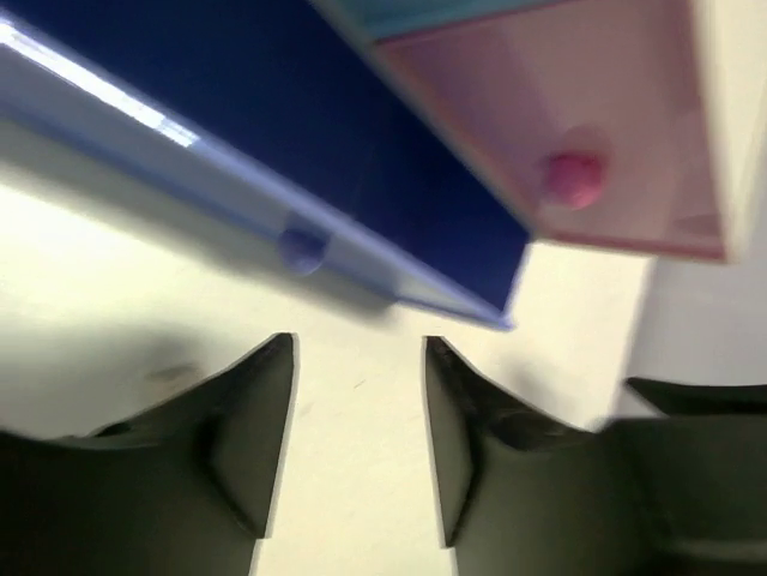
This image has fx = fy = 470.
jaw tip to the pink drawer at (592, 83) distance = 9.7 cm
